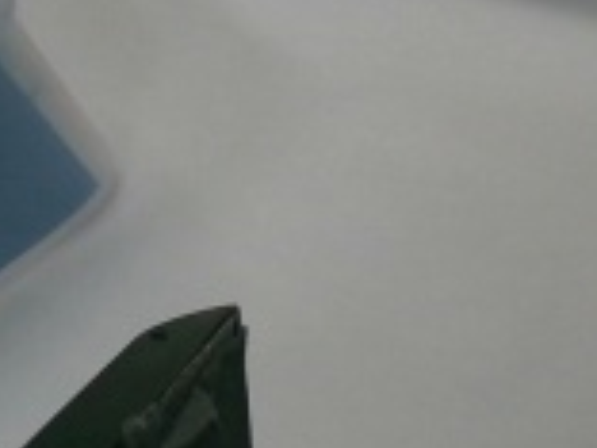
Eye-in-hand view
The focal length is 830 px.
Depth-wise, pixel (273,365) or pixel (128,147): which comes first?
Answer:
pixel (273,365)
Depth-wise, pixel (495,403) or pixel (9,262): which comes first?
Answer:
pixel (495,403)
Depth-wise, pixel (93,32) or pixel (499,220): which comes first?
Answer:
pixel (499,220)
I'd like the distance from the camera to pixel (442,250). Report lengths in cm. Roughly is fine.
Answer:
19
Distance between pixel (442,250) and pixel (93,32) please
Report lengths in cm. Roughly is fine.
Answer:
13
